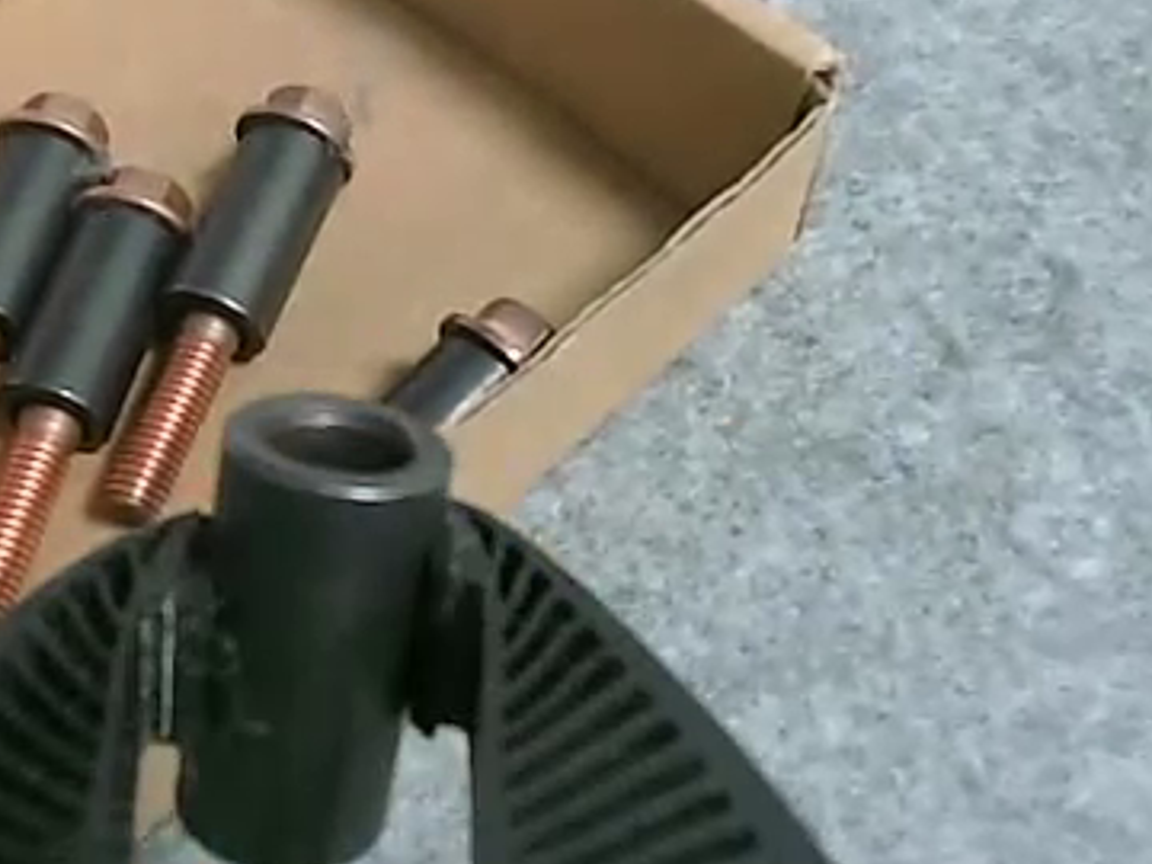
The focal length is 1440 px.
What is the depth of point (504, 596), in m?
0.119
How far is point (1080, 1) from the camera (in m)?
0.247
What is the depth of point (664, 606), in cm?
18.8
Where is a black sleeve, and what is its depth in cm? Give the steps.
Location: (315, 625)
Edges: (177, 602), (419, 663)
Span in the image = √((419 − 177)² + (663 − 602)²) = 250 px
Actual span ≈ 2.2 cm
Depth = focal length × actual span / span in the image = 1440 × 2.2 / 250 = 12.7 cm
